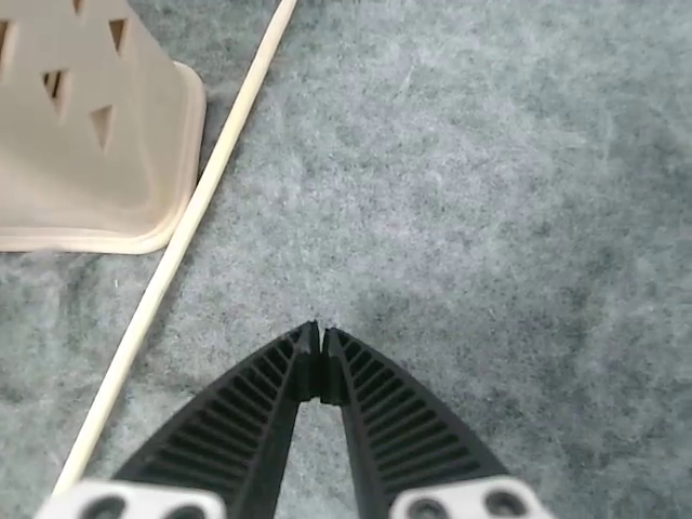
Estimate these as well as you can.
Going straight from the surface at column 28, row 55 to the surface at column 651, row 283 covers 16.4 centimetres.
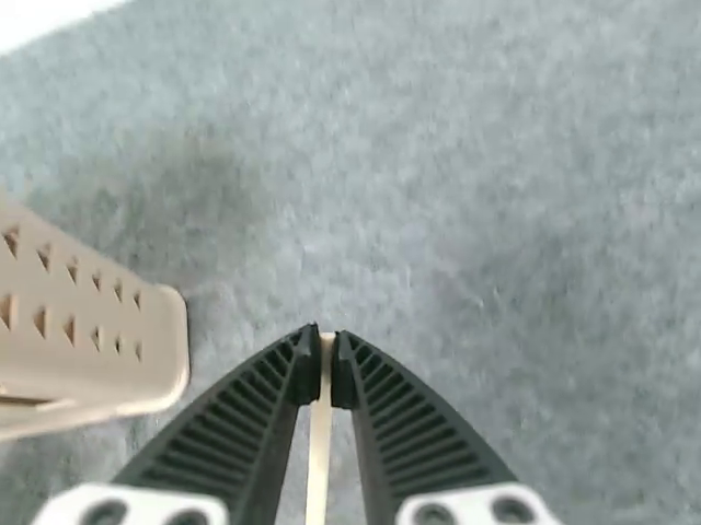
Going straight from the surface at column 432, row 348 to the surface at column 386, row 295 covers 3.9 centimetres.
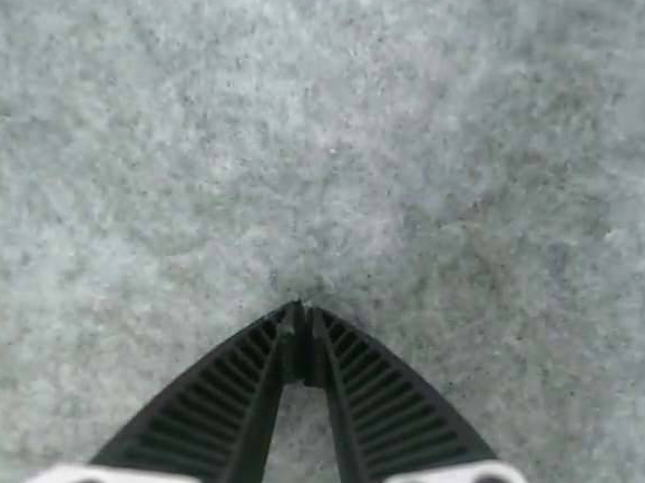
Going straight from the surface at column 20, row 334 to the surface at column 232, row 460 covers 6.7 centimetres.
